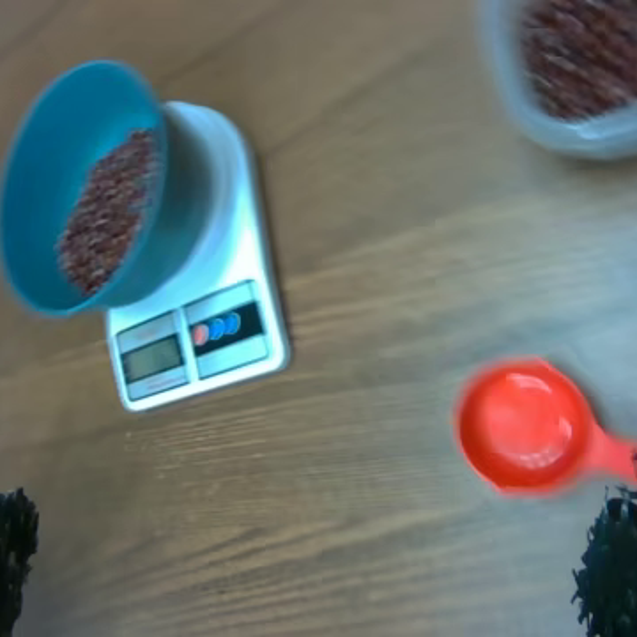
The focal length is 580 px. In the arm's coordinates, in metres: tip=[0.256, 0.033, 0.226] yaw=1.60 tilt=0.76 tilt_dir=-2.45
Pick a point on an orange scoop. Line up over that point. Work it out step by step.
Orange scoop: pixel (537, 443)
Going straight down, the gripper lands at: (541, 443)
Offset right in the picture ≈ -0.002 m
Offset up in the picture ≈ 0.000 m
Picture right, in the arm's axes = (cos(yaw), sin(yaw)) = (cos(1.60), sin(1.60)) = (-0.029, 1.000)
Picture up, in the arm's axes = (-sin(yaw), cos(yaw)) = (-1.000, -0.029)
Move = offset right · picture right + offset up · picture up = -0.002 · (-0.029, 1.000) + 0.000 · (-1.000, -0.029) = (0.000, -0.002) m
Target = tip + move = (0.256, 0.033) + (0.000, -0.002) = (0.256, 0.031) m
Length of the move = √(0.000² + (-0.002)²) = 0.002 m
Lined up to begin with (within 0.02 m)? 0.002 < 0.02, so yes
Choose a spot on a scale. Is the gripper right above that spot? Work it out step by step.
Scale: pixel (199, 338)
Going straight down, the gripper lands at: (541, 443)
Offset right in the picture ≈ -0.227 m
Offset up in the picture ≈ 0.064 m
Picture right, in the arm's axes = (cos(yaw), sin(yaw)) = (cos(1.60), sin(1.60)) = (-0.029, 1.000)
Picture up, in the arm's axes = (-sin(yaw), cos(yaw)) = (-1.000, -0.029)
Move = offset right · picture right + offset up · picture up = -0.227 · (-0.029, 1.000) + 0.064 · (-1.000, -0.029) = (-0.057, -0.229) m
Target = tip + move = (0.256, 0.033) + (-0.057, -0.229) = (0.199, -0.196) m
Length of the move = √((-0.057)² + (-0.229)²) = 0.236 m
Lined up (within 0.02 m)? 0.236 ≥ 0.02, so no
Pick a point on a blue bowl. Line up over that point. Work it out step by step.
Blue bowl: pixel (96, 103)
Going straight down, the gripper lands at: (541, 443)
Offset right in the picture ≈ -0.279 m
Offset up in the picture ≈ 0.229 m
Picture right, in the arm's axes = (cos(yaw), sin(yaw)) = (cos(1.60), sin(1.60)) = (-0.029, 1.000)
Picture up, in the arm's axes = (-sin(yaw), cos(yaw)) = (-1.000, -0.029)
Move = offset right · picture right + offset up · picture up = -0.279 · (-0.029, 1.000) + 0.229 · (-1.000, -0.029) = (-0.221, -0.286) m
Target = tip + move = (0.256, 0.033) + (-0.221, -0.286) = (0.035, -0.253) m
Length of the move = √((-0.221)² + (-0.286)²) = 0.361 m
Lined up to begin with (within 0.02 m)? 0.361 ≥ 0.02, so no
